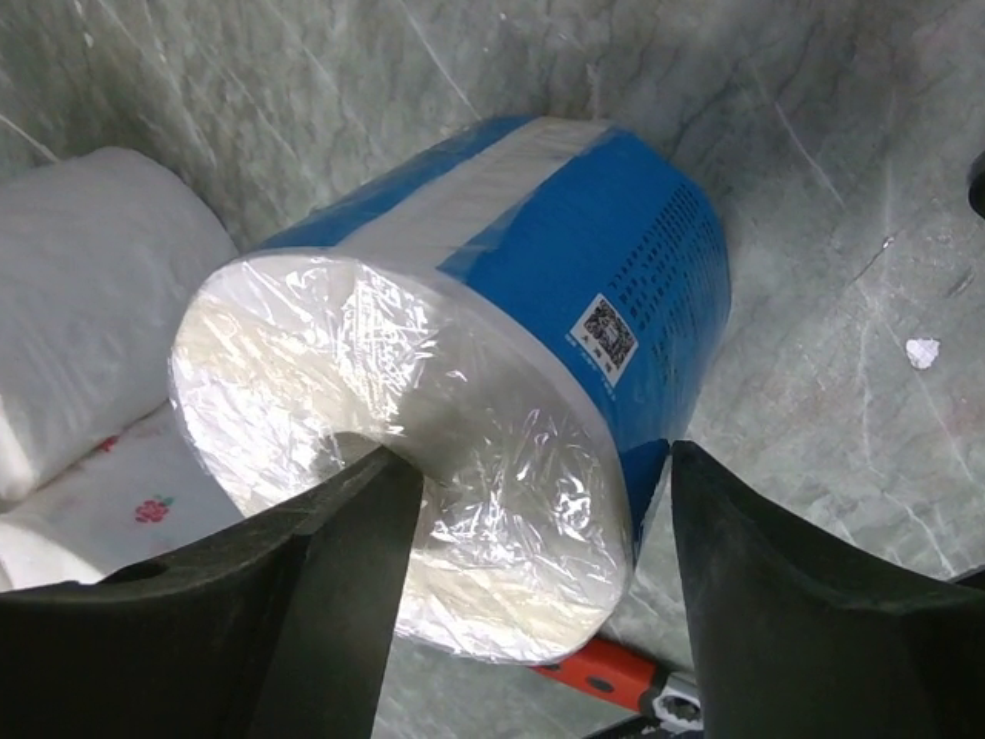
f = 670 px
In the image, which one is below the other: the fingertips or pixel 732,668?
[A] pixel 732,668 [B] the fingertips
[A] pixel 732,668

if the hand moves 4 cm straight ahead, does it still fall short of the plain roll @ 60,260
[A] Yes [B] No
[A] Yes

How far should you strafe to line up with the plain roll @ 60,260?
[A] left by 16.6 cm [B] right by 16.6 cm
[A] left by 16.6 cm

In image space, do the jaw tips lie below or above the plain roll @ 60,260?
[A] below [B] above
[A] below

